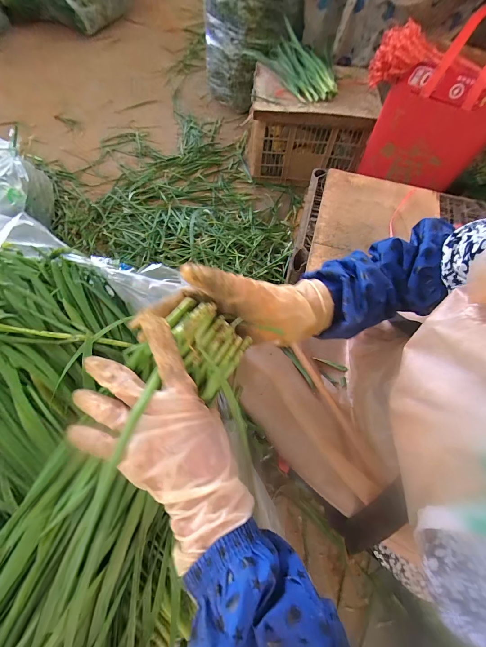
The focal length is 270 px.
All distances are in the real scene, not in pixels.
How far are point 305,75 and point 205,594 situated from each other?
1.518 meters

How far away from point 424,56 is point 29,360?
112.5 cm

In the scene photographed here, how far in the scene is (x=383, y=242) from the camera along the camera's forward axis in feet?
1.067

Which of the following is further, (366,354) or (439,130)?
(439,130)

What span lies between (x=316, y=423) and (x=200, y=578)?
0.620 feet

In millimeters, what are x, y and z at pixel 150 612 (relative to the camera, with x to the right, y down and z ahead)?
(-89, 279, 257)

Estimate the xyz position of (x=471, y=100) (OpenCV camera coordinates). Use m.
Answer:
(0.571, -0.558, 0.665)

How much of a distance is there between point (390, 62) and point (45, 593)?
1.158 metres

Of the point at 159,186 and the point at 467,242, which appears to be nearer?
the point at 467,242

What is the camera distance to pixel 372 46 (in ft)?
3.336

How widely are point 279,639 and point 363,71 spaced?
1.481 m

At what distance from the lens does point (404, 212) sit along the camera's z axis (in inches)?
26.94

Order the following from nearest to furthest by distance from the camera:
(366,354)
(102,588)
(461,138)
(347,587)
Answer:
(102,588) < (366,354) < (347,587) < (461,138)

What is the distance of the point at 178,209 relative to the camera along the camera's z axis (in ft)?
3.375

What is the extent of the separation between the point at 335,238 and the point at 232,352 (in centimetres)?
49.1

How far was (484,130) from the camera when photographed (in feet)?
2.302

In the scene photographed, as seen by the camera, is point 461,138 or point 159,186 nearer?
point 461,138

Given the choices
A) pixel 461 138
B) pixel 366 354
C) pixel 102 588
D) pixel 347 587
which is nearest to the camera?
pixel 102 588

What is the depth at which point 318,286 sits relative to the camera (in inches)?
12.00

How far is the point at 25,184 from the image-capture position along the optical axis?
74.9cm

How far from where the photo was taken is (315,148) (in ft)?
3.328

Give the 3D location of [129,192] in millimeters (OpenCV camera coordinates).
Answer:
(-453, -523, 1065)

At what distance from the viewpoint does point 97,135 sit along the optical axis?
4.119 ft
